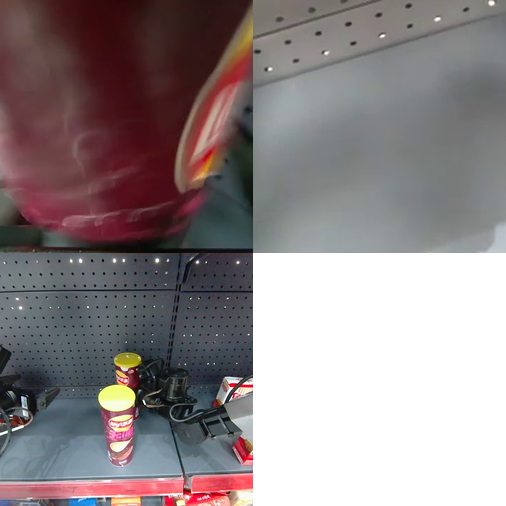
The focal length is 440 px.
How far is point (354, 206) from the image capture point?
1.002ft

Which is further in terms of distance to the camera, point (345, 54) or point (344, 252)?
point (345, 54)

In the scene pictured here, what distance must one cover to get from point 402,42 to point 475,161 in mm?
123

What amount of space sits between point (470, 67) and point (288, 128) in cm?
15.5

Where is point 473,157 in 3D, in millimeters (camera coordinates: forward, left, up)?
(316, -67, -22)

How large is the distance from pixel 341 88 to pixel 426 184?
10.7cm

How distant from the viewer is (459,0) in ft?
1.148

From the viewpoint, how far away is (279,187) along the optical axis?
0.318 m

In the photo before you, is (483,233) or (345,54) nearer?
(483,233)

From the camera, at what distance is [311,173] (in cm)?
32.0

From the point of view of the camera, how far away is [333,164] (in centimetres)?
32.2

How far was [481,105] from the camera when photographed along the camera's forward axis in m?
0.336

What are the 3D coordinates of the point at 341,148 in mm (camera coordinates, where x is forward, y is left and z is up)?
(329, 28, -16)

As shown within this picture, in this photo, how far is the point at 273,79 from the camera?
0.362m

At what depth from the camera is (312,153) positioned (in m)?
0.328

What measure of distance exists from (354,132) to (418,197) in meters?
0.070

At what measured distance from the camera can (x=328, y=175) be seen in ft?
1.045

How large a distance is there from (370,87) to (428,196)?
0.334 ft

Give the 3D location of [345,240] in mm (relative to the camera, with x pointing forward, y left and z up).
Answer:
(295, 23, -75)

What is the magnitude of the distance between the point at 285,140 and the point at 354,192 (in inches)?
2.77
